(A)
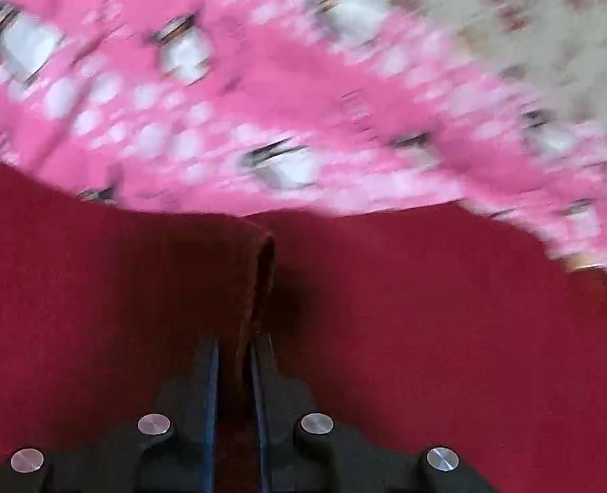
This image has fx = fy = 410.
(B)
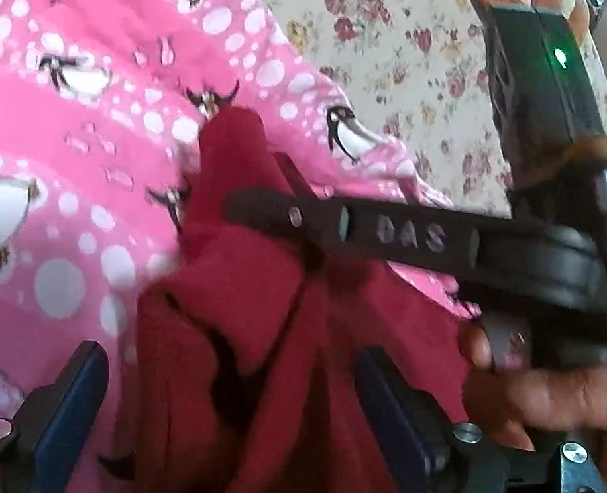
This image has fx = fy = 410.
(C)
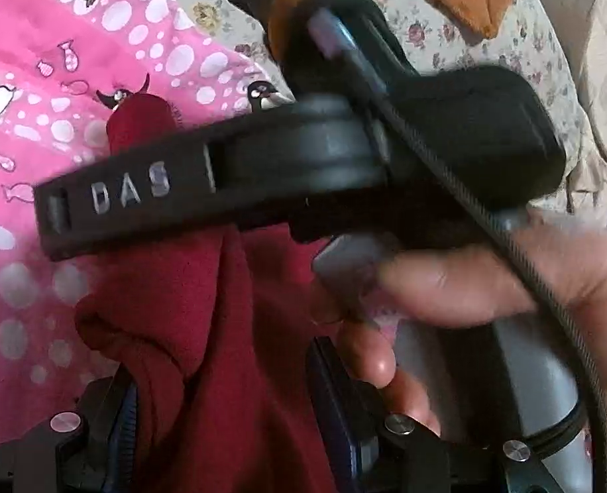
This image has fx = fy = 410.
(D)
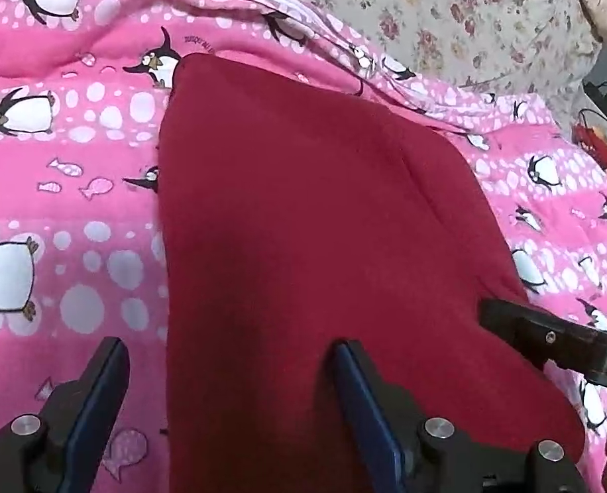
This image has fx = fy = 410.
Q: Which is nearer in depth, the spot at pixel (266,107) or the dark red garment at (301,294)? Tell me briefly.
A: The dark red garment at (301,294).
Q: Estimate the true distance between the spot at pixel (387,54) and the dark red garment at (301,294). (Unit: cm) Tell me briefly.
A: Straight line: 32.8 cm.
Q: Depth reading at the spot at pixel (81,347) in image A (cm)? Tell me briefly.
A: 11.5 cm or so.
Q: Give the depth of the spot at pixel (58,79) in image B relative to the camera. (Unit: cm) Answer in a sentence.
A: The camera is 19.2 cm from the spot at pixel (58,79) in image B.
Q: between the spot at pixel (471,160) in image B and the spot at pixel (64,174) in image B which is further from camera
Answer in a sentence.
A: The spot at pixel (471,160) in image B lies farther out.
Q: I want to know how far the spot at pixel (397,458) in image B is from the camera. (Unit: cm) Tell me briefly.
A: 8.4 cm, roughly.
